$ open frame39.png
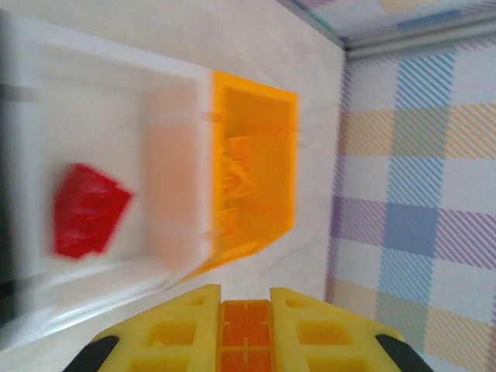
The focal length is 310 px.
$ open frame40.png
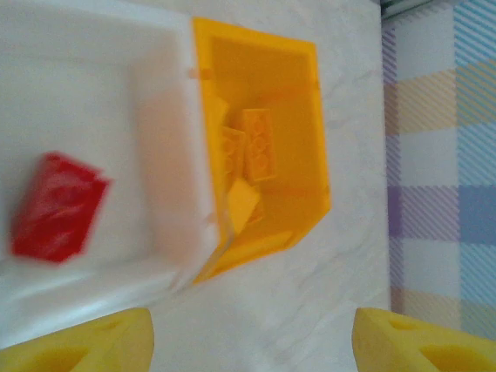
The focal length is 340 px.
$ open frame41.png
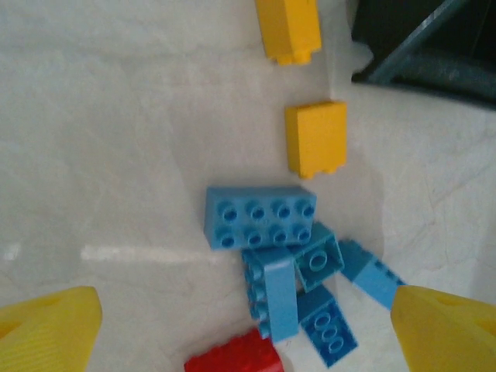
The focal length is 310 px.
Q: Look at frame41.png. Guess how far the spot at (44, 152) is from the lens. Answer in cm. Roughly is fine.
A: 14
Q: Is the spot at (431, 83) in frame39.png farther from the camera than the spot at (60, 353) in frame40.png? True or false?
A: True
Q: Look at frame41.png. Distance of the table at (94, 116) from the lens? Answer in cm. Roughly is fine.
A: 15
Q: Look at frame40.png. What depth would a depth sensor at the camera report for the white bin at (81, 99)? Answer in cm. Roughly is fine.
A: 24
